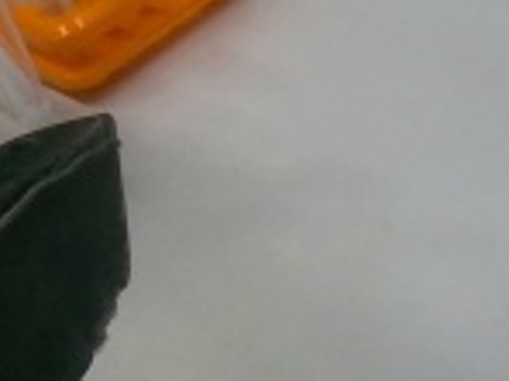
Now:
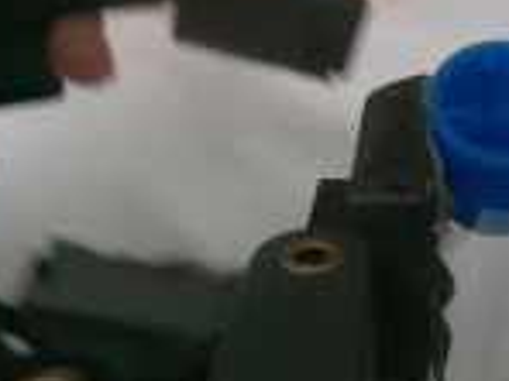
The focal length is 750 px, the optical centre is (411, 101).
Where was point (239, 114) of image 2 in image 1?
hidden
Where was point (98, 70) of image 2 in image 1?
moved
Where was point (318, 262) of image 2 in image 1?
on the gripper
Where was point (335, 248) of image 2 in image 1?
on the gripper
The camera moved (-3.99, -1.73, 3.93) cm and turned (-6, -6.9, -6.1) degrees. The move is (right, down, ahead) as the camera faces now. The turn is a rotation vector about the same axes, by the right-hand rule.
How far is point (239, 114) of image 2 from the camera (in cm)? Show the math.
Match in image 1: hidden, so can't triangulate
Estimated depth ≈ 30.6 cm
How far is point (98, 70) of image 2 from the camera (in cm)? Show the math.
Match in image 1: it moved, so can't triangulate
Estimated depth ≈ 17.2 cm
